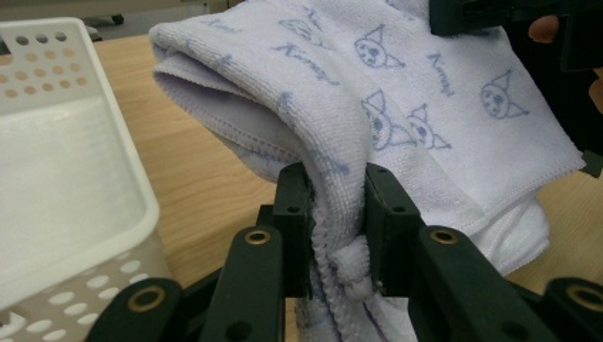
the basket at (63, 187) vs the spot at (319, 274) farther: basket at (63, 187)
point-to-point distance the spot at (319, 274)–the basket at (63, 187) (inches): 10
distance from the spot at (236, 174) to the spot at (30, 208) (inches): 6
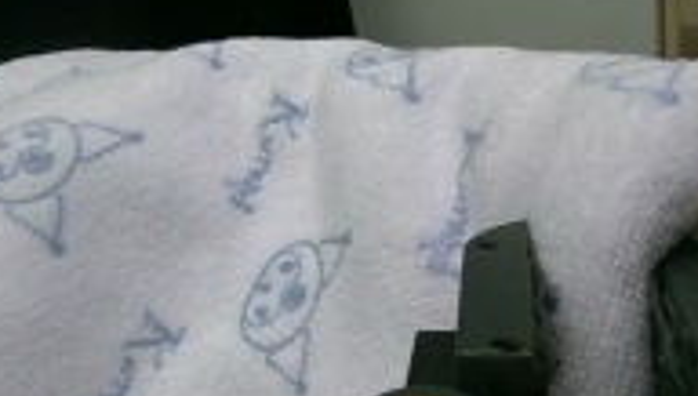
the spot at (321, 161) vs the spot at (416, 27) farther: spot at (416, 27)
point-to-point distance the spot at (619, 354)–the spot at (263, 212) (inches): 3
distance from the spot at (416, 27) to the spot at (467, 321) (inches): 65
